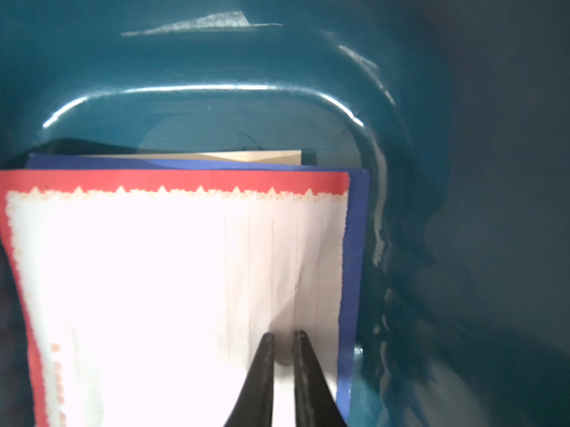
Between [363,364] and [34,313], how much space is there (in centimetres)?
12.7

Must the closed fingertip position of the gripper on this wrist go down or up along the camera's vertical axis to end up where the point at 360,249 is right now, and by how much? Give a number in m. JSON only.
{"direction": "up", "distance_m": 0.036}

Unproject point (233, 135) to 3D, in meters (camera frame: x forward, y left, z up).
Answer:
(0.085, 0.019, 0.026)

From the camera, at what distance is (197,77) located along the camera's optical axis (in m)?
0.080

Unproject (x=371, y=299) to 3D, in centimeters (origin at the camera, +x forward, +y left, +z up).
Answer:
(10.0, -3.6, -3.4)

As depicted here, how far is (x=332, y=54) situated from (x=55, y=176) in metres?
0.096

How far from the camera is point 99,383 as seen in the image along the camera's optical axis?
0.095m

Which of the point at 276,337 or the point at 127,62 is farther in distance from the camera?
the point at 276,337

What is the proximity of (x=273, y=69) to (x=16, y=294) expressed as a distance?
112mm

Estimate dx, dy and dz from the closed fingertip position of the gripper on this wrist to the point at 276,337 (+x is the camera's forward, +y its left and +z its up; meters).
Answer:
(0.003, 0.005, 0.002)

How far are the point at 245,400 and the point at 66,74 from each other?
10.2 cm

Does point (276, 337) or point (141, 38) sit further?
point (276, 337)

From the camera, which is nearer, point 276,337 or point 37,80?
point 37,80

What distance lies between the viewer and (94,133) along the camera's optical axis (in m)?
0.083

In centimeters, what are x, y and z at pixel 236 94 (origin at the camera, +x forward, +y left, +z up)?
(8.2, 1.7, 3.8)

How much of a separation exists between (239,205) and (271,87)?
4.0cm

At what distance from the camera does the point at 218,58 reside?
0.076 meters

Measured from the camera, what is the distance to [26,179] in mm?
77

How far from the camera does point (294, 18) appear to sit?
0.219 feet

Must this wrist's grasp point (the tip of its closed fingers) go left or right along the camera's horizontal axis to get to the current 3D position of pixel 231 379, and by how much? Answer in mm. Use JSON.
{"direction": "left", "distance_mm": 23}

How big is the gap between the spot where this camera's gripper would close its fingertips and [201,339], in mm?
35

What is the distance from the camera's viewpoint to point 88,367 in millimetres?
92

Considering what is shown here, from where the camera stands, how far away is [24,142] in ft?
0.251

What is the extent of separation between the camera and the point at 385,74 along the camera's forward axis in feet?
0.240
